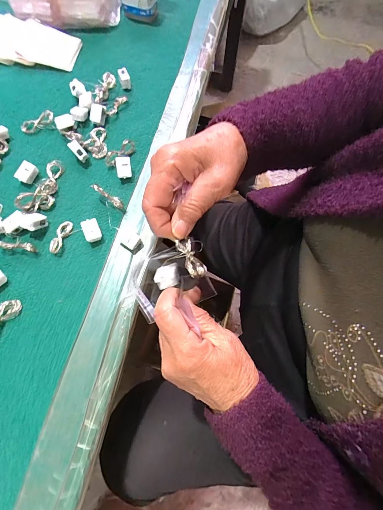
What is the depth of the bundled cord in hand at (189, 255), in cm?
22.5
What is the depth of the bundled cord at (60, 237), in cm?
33.7
